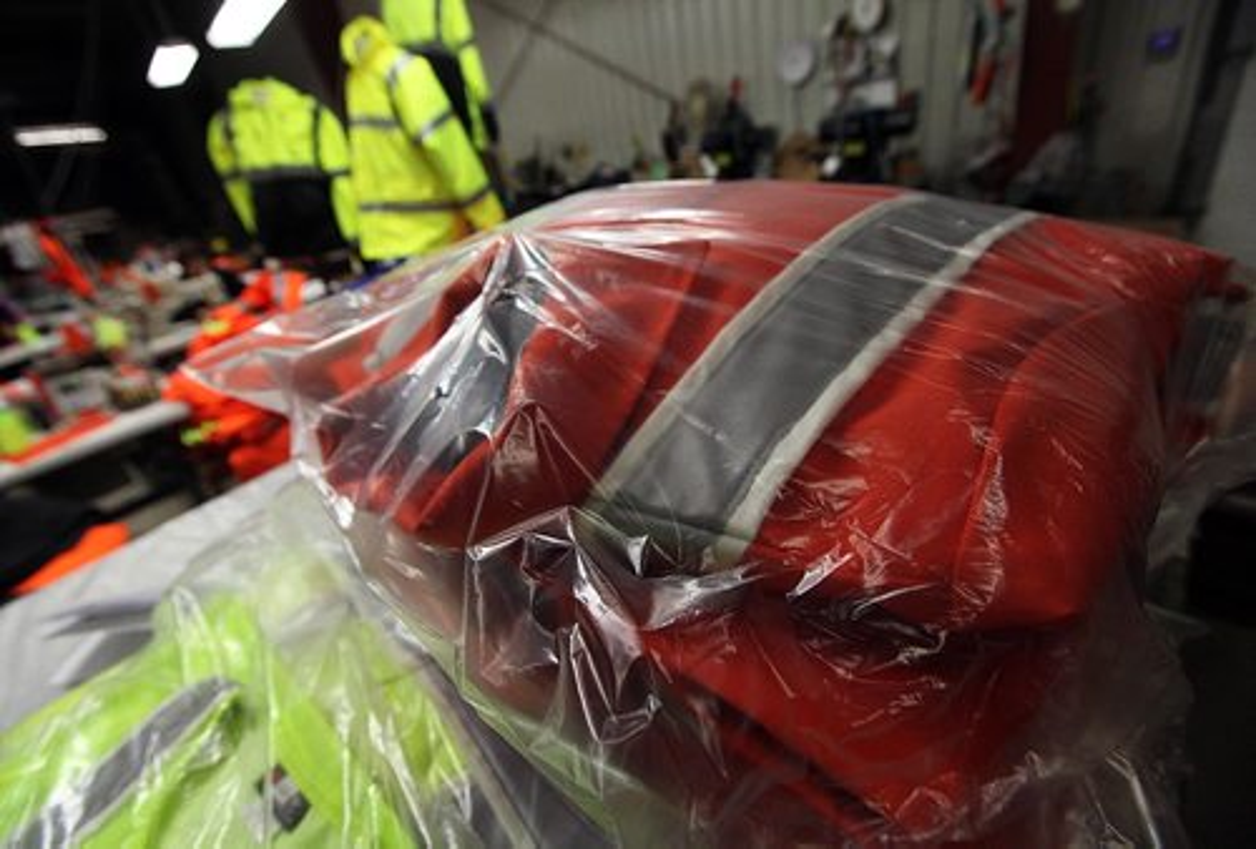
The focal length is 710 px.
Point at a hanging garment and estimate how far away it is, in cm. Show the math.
Location: (408, 151)
Edges: (362, 18), (438, 247)
Apparent span = sqrt((438 - 362)^2 + (247 - 18)^2) = 241 px
Real span: about 79.0 cm
Distance from the camera = focal length * real span / apparent span = 710 * 79.0 / 241 = 232.7 cm
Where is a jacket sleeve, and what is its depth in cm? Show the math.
Location: (445, 141)
Edges: (403, 69), (491, 224)
Apparent span = sqrt((491 - 403)^2 + (224 - 69)^2) = 178 px
Real span: about 56.3 cm
Distance from the camera = focal length * real span / apparent span = 710 * 56.3 / 178 = 224.6 cm
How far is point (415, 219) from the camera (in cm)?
240.6
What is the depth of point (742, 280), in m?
0.833
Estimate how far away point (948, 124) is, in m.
2.962
